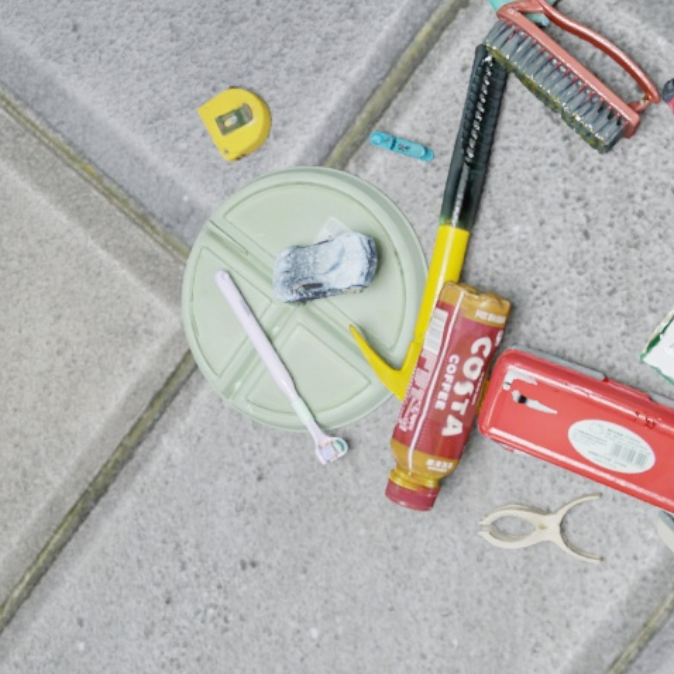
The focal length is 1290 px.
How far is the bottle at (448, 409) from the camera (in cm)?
100.1
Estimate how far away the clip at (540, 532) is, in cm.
103.0
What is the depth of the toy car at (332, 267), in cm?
105.0
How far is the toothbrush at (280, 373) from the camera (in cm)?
107.9
